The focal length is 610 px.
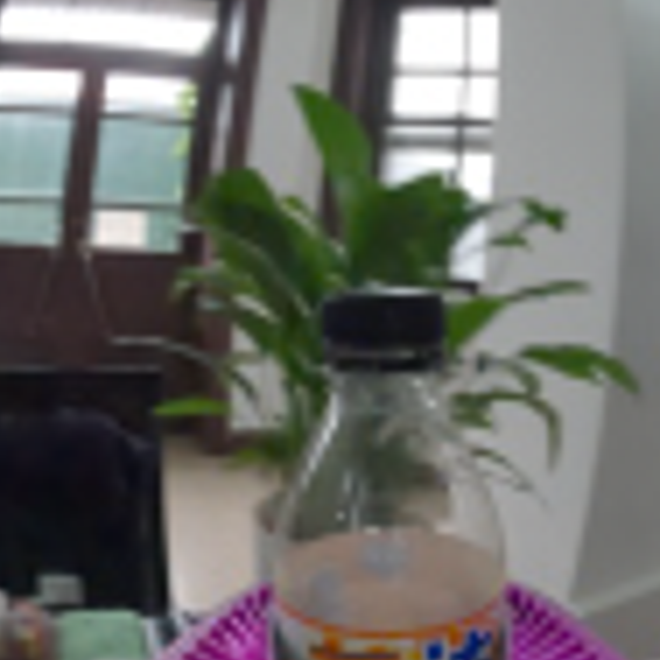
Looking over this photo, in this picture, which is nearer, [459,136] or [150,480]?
[150,480]

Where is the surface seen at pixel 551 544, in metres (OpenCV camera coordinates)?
(0.454, 0.449, 1.166)

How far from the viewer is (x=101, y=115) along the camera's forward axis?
3463 millimetres

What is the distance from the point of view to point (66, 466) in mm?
900

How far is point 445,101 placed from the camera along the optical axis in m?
3.40

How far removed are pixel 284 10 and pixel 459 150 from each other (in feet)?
4.50

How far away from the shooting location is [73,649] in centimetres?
48.2

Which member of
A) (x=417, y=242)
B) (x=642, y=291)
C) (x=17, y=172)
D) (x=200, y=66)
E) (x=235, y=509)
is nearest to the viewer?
(x=417, y=242)

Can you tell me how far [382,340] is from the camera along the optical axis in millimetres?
103

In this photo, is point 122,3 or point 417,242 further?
point 122,3

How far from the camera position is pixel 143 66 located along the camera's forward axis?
3.49 meters

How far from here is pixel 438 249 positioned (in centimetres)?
59.2

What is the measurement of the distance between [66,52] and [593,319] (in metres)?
3.54

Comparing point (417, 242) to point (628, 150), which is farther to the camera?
point (628, 150)

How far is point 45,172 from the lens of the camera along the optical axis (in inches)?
134.57

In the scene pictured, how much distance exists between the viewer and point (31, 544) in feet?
2.90

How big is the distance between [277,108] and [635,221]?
274.5 centimetres

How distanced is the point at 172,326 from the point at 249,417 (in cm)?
75.7

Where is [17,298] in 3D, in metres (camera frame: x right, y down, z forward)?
(-1.939, -0.195, 3.440)

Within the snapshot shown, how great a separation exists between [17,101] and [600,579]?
384.9cm

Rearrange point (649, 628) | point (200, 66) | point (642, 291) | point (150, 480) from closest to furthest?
point (150, 480), point (642, 291), point (649, 628), point (200, 66)

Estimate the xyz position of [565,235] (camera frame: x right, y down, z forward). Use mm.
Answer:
(474, -195, 1173)

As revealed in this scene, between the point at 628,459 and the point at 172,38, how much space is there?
362.2 cm
